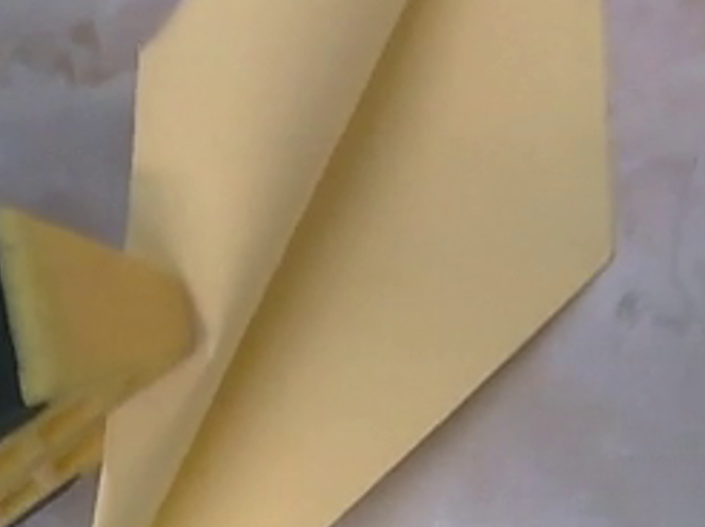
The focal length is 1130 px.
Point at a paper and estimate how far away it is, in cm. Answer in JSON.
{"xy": [371, 164], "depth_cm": 25.3}
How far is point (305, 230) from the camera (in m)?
0.254
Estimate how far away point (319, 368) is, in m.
0.238
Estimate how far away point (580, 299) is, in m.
0.219
